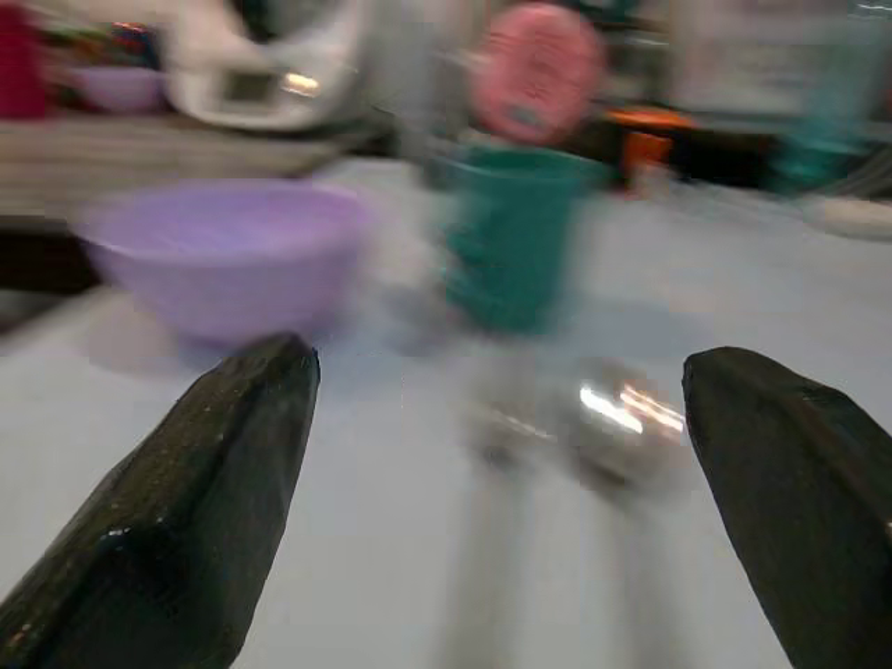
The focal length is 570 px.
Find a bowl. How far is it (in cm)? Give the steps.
Location: (113, 89)
Opposite edges: (118, 67), (118, 113)
Size in pixels = 113 − 67 = 46 px
True size ≈ 7.2 cm
Depth = focal length × true size ÷ size in pixels = 570 × 7.2 ÷ 46 = 89.2 cm
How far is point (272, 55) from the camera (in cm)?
82.7
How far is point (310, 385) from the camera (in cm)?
9.6
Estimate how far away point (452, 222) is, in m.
0.271
